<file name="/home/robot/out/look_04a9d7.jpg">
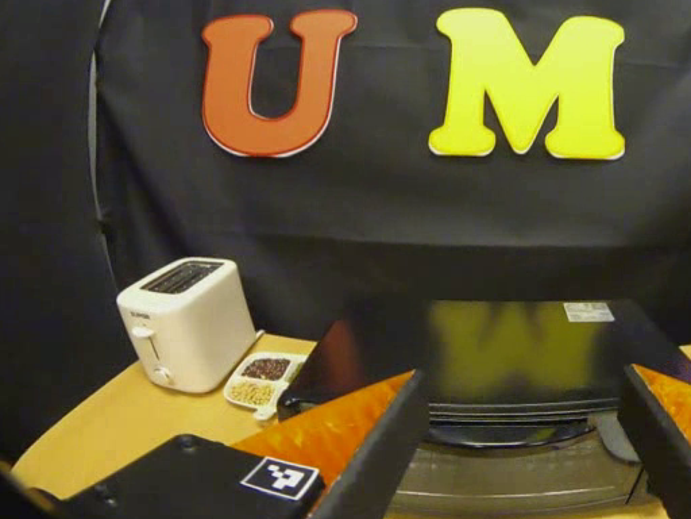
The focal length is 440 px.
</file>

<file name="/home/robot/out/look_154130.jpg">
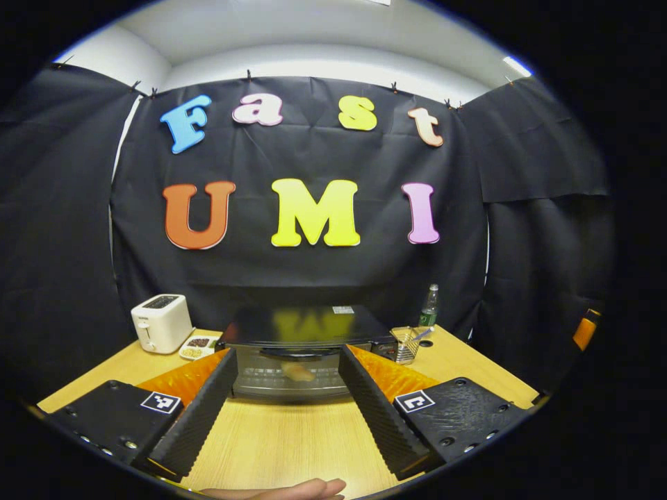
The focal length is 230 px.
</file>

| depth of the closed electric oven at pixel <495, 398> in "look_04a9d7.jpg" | 259 mm |
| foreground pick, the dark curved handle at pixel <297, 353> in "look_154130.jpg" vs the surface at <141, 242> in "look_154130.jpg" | The dark curved handle at pixel <297, 353> in "look_154130.jpg" |
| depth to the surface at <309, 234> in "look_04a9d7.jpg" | 743 mm |
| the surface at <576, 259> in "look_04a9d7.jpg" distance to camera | 620 mm |
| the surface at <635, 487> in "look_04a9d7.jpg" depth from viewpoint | 233 mm |
